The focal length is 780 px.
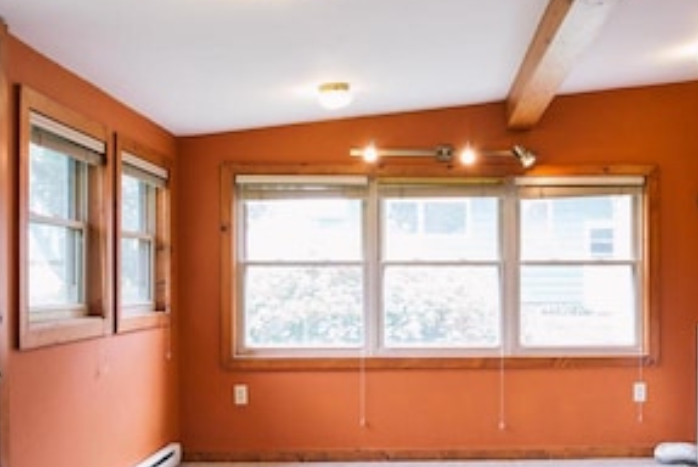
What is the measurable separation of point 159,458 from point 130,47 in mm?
2521

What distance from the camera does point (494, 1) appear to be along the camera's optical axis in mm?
3353

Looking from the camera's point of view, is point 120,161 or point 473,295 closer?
point 120,161

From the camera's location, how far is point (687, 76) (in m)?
5.06

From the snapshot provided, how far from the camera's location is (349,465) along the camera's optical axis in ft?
16.8

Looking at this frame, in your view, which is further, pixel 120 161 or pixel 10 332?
pixel 120 161

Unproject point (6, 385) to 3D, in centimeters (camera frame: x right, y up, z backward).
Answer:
(-127, -58, -308)

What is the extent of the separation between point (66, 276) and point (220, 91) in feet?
4.17

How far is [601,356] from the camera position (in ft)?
16.8

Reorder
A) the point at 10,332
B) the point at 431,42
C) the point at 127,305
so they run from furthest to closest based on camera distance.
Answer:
the point at 127,305 > the point at 431,42 > the point at 10,332

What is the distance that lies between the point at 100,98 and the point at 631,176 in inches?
131

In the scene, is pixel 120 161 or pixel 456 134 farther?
pixel 456 134

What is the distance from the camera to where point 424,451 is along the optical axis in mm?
5209

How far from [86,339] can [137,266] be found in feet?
3.33

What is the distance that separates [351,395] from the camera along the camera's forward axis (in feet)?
17.3

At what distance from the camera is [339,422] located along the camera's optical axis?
5274mm

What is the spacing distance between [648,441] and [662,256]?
1.27 metres

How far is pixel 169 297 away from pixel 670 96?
363 cm

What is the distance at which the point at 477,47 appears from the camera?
4.01 metres

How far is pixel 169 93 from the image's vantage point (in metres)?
4.44

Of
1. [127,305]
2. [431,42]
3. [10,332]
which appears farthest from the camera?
[127,305]

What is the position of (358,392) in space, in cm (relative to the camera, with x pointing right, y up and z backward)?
(8, -109, -528)

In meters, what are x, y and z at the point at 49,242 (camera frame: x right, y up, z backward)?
(-1.38, -0.05, -3.89)
